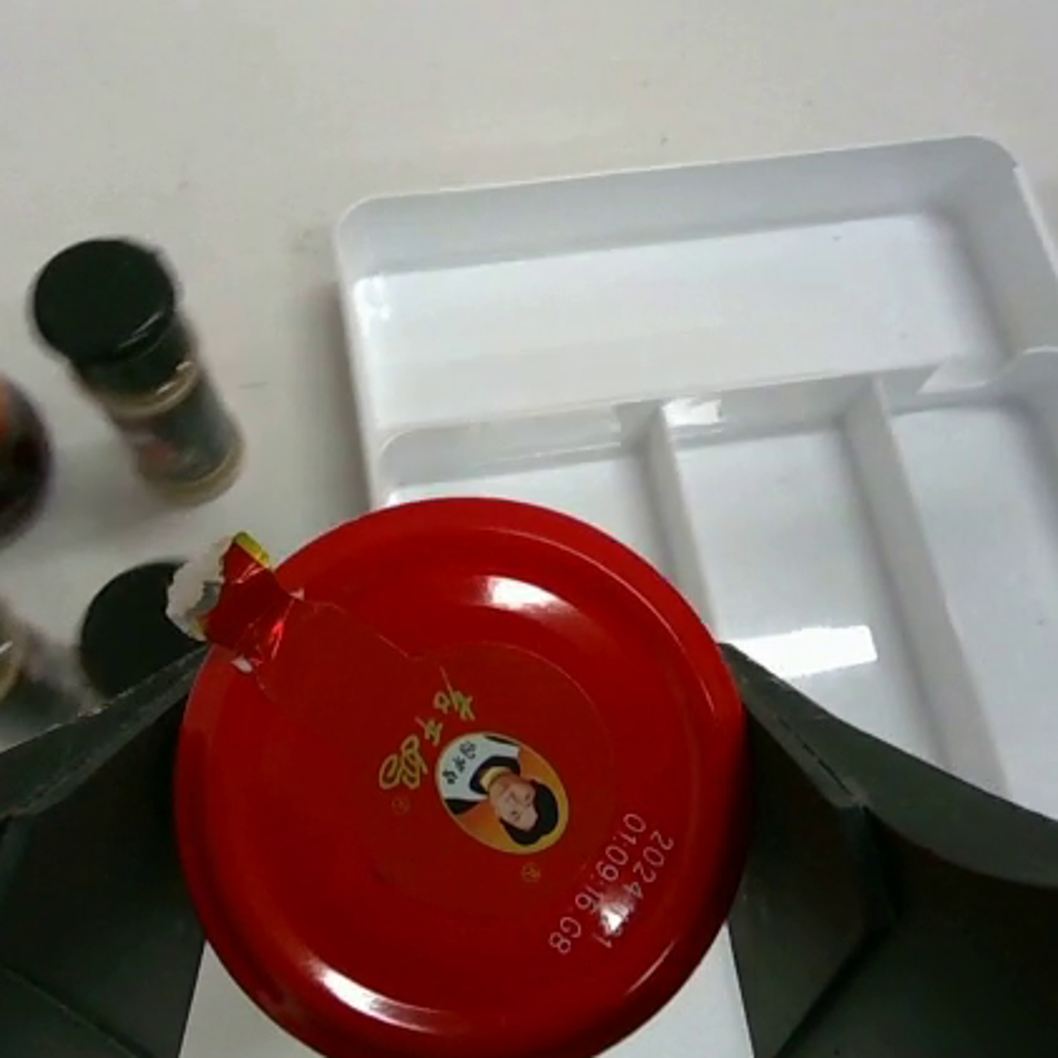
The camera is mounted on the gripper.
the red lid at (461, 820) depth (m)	0.106
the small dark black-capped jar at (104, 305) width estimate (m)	0.034
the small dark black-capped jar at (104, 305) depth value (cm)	26.9
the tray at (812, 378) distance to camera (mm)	345
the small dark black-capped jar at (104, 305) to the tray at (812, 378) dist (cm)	23.2
